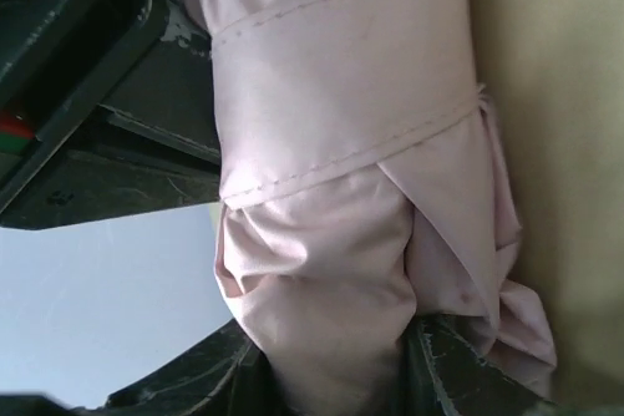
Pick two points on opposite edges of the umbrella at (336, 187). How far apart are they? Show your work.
Actual span ≈ 6.0 cm
Edges: (222, 207), (502, 159)
Span in pixels = √((502 − 222)² + (207 − 159)²) = 284 px
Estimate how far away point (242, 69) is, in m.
0.10
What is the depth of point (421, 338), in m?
0.10
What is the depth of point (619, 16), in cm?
9.4
